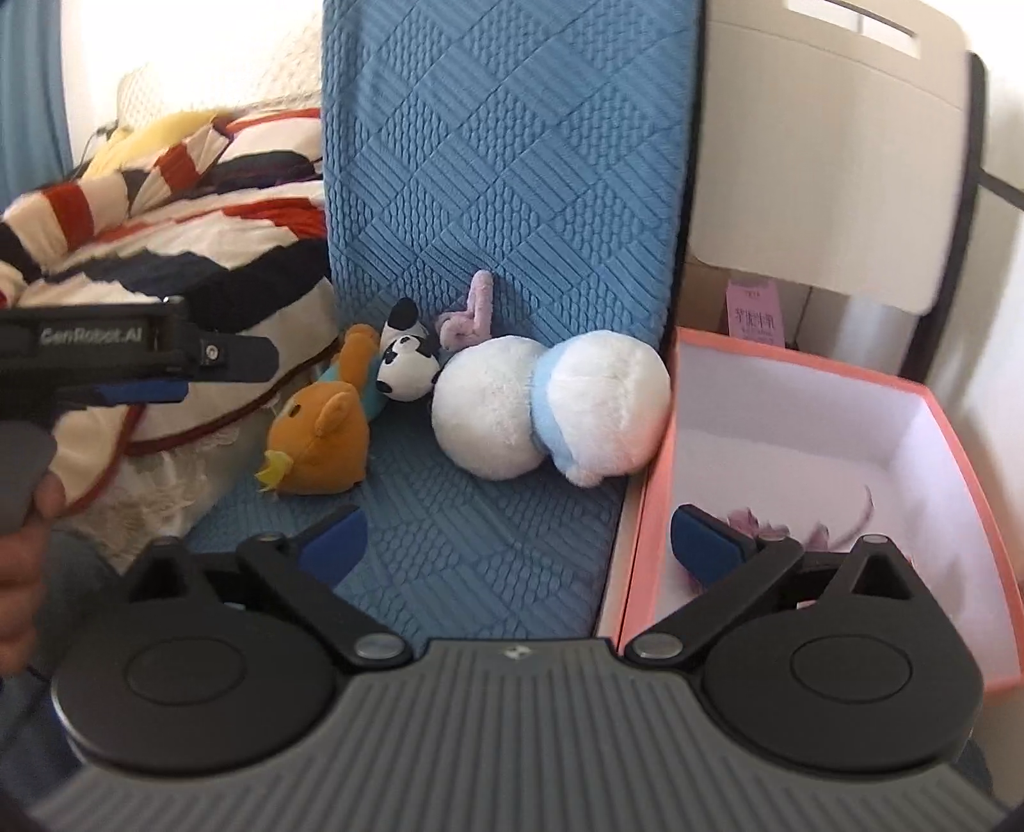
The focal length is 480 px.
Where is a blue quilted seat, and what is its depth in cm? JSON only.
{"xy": [517, 139], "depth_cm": 35.4}
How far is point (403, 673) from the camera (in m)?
0.053
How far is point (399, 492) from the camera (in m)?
0.403
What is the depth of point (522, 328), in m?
0.456
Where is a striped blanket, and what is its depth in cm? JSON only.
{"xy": [218, 221], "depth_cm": 49.1}
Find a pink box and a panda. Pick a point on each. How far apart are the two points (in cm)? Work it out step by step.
Pink box: at (787, 434), depth ≈ 44.0 cm
Panda: at (410, 368), depth ≈ 41.6 cm
Difference in the image plane ≈ 38.0 cm
Depth difference = 44.0 - 41.6 = 2.4 cm
Distance = √(difference in the image plane² + depth difference²) = √(38.0² + 2.4²) = 38.1 cm
